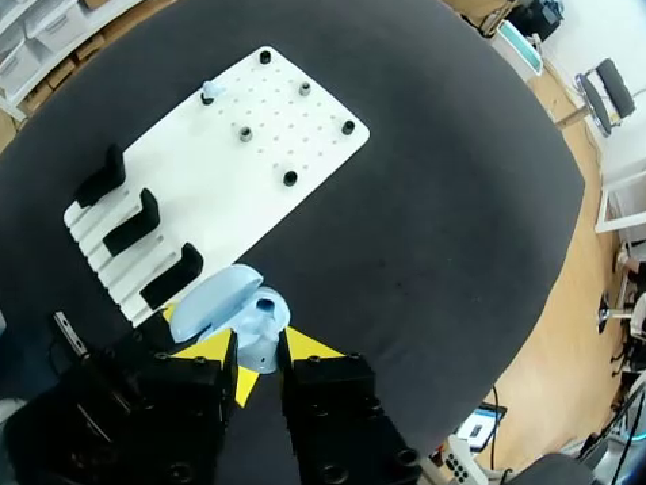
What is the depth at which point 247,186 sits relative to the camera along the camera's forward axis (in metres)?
0.25

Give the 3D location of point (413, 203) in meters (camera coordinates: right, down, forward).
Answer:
(0.094, -0.038, 0.281)

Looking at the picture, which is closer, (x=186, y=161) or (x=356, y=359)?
(x=356, y=359)

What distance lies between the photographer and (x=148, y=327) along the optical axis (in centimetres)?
11.7

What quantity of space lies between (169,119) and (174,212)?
98mm

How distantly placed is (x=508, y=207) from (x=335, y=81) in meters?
0.26

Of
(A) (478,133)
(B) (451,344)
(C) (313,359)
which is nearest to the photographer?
(C) (313,359)

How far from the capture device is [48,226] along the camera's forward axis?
0.20 m

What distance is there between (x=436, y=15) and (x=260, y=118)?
372 millimetres

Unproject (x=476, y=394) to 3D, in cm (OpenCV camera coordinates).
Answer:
(19.8, 18.5, 28.1)

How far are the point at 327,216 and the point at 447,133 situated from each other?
7.24 inches

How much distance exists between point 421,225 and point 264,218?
0.16 metres

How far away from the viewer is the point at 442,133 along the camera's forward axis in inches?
11.78

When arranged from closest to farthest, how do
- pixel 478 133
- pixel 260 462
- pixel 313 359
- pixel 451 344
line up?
pixel 313 359 → pixel 260 462 → pixel 451 344 → pixel 478 133

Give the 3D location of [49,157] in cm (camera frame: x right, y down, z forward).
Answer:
(-31.5, -9.9, 21.0)

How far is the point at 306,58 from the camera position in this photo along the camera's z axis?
276 mm

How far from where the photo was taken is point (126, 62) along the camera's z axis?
23.8 centimetres

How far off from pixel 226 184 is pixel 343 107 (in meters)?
0.14

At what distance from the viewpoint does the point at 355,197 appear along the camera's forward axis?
0.27m

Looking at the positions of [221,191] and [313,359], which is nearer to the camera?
[313,359]

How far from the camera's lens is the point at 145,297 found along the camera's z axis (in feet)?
0.64

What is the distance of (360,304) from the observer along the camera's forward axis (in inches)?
10.30

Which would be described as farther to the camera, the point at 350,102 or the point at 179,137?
the point at 350,102
